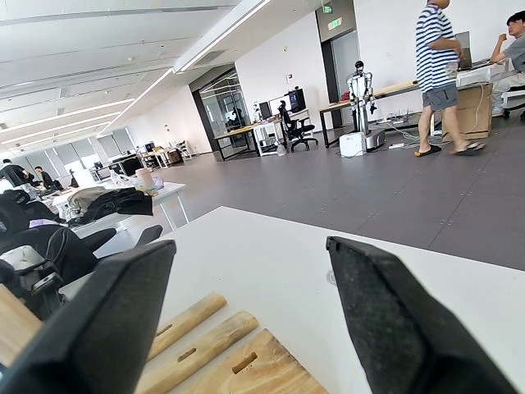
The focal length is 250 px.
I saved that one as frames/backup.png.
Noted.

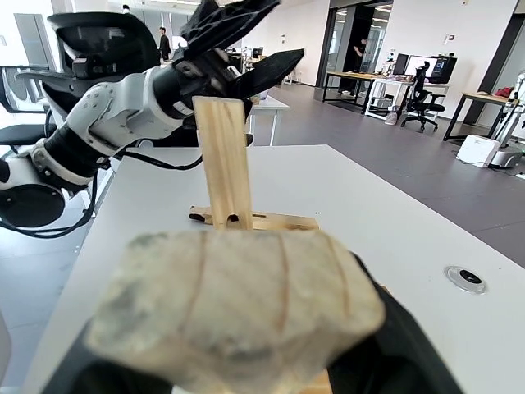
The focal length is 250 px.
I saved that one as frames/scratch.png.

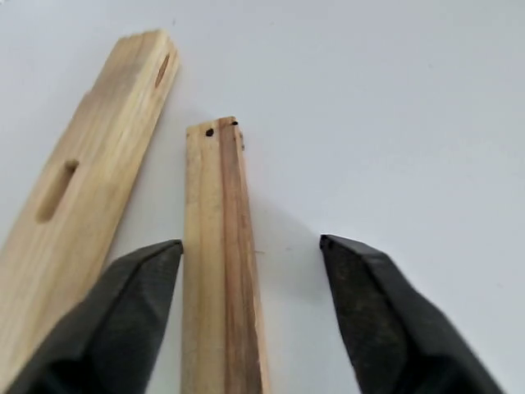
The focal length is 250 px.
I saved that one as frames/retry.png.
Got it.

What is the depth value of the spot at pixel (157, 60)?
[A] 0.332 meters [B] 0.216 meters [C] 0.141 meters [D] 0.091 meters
C
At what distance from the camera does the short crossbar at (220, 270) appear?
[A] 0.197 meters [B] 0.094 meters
B
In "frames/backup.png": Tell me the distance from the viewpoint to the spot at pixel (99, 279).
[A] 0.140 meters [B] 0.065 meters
B
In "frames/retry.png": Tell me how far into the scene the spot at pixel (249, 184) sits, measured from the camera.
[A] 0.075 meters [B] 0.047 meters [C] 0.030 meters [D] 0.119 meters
D
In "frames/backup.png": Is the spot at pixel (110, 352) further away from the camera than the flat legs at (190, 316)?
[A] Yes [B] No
B
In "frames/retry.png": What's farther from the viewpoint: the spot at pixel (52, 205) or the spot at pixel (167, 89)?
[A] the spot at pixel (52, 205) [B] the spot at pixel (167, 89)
B
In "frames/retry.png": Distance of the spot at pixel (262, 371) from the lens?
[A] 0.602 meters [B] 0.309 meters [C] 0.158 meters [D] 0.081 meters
D
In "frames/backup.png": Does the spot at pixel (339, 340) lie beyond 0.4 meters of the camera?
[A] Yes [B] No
B
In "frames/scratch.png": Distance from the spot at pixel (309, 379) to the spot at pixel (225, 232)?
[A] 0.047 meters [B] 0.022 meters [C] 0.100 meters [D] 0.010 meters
A
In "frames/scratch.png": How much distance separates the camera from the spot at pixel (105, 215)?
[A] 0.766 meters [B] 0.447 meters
B
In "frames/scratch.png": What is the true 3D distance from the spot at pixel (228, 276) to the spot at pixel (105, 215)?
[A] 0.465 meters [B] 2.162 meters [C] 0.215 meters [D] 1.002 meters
A
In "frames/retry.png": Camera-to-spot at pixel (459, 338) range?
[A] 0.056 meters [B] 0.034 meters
A
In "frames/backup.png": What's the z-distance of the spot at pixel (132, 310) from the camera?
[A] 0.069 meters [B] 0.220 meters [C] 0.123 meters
A
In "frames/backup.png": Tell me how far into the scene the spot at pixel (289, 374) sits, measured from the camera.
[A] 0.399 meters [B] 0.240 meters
B
